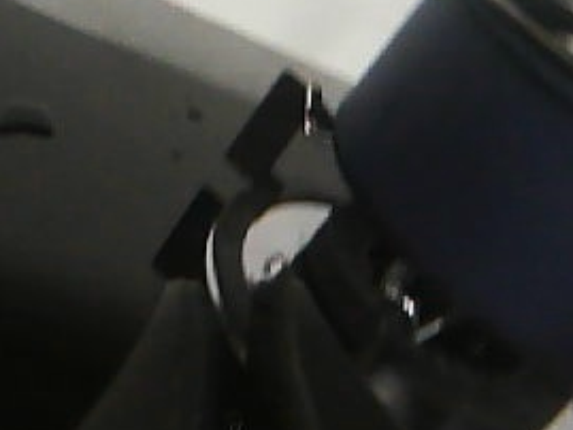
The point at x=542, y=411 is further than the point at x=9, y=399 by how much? The gap is 5.4 cm.
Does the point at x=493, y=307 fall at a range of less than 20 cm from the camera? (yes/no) No.
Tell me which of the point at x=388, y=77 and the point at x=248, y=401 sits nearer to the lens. Going with the point at x=248, y=401.
